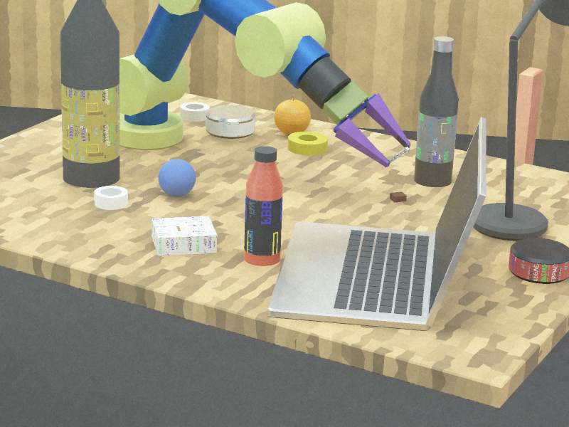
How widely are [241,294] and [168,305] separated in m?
0.097

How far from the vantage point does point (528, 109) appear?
4.184 m

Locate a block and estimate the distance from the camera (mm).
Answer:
(397, 196), 2280 mm

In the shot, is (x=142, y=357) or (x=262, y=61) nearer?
(x=262, y=61)

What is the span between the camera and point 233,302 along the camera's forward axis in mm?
1929

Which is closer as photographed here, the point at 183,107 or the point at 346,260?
the point at 346,260

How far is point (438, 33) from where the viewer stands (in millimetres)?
5177

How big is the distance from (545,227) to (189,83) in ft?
10.685

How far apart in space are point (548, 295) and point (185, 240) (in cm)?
49.6

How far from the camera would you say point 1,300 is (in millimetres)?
3896

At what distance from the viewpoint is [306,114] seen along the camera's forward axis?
2.537m

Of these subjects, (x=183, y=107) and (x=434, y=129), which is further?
(x=183, y=107)

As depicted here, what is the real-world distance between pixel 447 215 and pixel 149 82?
614 millimetres

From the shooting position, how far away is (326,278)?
6.499ft

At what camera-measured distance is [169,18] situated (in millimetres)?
2361

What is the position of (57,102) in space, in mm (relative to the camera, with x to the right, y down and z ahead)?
(-815, -399, 5383)

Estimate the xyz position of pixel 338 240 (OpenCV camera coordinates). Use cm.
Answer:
(7.5, 3.8, 210.2)

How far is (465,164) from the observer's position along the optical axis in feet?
6.739
